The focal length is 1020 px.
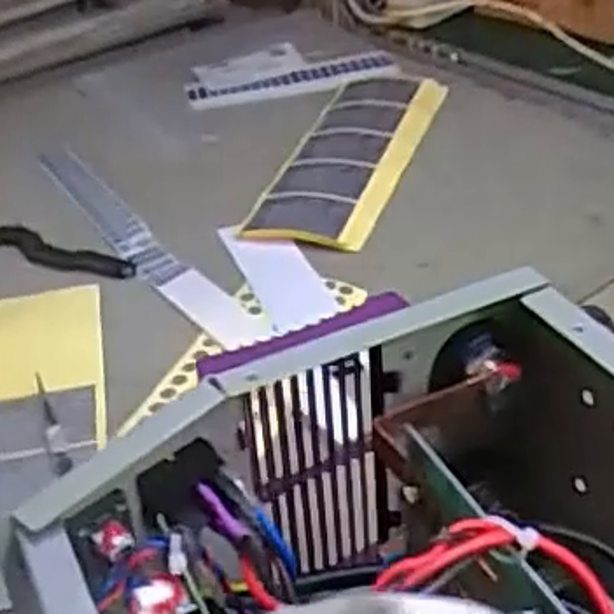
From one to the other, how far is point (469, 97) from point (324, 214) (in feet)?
0.84

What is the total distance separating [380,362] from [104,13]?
0.72m

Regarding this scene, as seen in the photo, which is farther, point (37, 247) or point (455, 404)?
point (37, 247)

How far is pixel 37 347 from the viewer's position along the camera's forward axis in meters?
0.64

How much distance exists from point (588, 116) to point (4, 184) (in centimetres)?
50.4

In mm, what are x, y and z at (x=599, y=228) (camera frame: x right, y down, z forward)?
(214, -58, 763)

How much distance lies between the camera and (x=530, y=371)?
44.6cm

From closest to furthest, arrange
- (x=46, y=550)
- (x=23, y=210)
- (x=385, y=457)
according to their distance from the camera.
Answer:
(x=46, y=550) → (x=385, y=457) → (x=23, y=210)

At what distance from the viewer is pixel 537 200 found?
0.76 metres

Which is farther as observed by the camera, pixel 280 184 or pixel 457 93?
pixel 457 93

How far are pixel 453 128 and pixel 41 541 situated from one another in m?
0.64

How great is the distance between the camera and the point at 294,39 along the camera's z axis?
0.97 metres

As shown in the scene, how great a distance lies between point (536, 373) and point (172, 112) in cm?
56.5

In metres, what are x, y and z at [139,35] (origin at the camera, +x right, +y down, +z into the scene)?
(-0.174, -0.280, 1.037)

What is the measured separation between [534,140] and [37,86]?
479 mm

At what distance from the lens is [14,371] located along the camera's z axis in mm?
621

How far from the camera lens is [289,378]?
38.4 centimetres

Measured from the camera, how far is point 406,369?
429mm

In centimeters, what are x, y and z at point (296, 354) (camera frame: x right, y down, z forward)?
(-0.4, 1.8, 39.1)

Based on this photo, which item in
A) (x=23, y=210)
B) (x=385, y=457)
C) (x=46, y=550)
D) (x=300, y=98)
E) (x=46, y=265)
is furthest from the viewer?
(x=300, y=98)

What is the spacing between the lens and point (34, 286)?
2.372 ft

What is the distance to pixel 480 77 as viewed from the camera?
0.94 meters

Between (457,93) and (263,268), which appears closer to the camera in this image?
(263,268)
